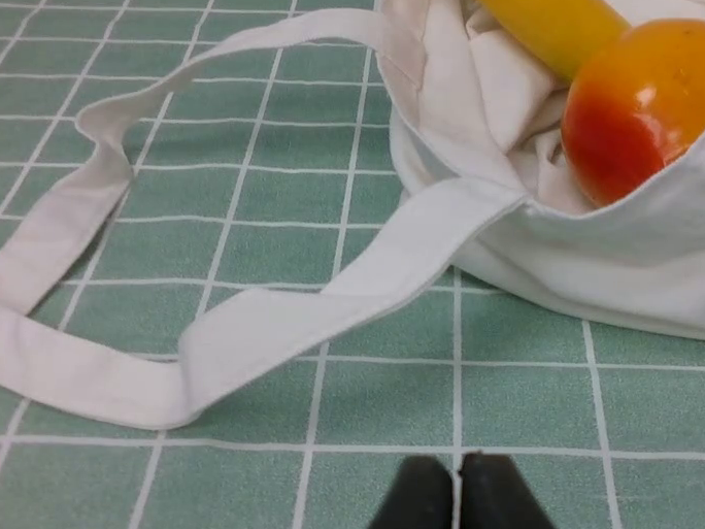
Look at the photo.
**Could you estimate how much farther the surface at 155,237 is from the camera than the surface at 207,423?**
~76 millimeters

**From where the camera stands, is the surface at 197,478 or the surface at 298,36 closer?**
The surface at 197,478

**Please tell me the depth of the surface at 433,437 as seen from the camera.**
~296 millimeters

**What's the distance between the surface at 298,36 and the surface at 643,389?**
~199 millimeters

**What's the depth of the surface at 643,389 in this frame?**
~306 millimeters

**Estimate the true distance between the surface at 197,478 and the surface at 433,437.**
~74 millimeters

